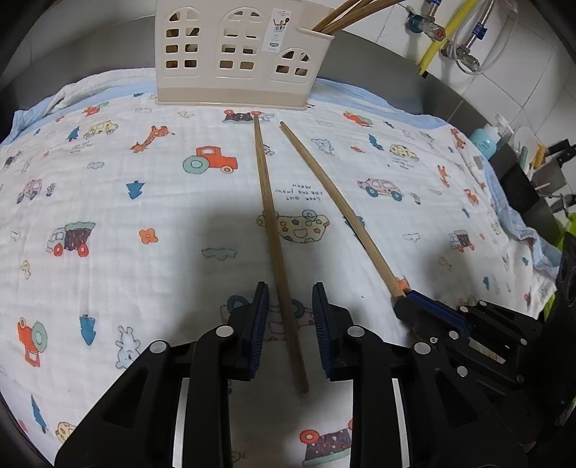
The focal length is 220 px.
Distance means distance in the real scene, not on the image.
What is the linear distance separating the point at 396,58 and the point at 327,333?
0.461m

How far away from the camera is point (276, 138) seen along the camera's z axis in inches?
7.96

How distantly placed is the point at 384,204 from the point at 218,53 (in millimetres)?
226

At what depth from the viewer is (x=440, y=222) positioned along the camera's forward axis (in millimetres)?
210

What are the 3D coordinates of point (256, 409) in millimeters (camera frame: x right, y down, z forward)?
(-18, 95, 90)

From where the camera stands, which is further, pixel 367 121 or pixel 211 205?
pixel 367 121

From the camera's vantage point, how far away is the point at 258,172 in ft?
0.568

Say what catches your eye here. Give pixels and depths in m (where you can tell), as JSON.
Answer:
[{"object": "cartoon-print cloth", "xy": [108, 202], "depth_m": 0.125}, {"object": "beige utensil holder", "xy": [238, 54], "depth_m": 0.167}, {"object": "knife rack", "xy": [550, 178]}]

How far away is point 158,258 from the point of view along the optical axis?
11.9 cm

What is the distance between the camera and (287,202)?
0.165 m

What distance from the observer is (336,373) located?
0.209 ft

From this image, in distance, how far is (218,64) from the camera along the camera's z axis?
173 millimetres

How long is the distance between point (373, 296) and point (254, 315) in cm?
9.1

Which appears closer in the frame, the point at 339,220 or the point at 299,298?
the point at 299,298

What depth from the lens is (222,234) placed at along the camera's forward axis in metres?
0.139

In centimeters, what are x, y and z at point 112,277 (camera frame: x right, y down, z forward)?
(-11.0, 2.8, 10.3)

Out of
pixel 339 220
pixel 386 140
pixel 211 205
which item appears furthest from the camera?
pixel 386 140

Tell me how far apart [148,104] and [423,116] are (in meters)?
0.529
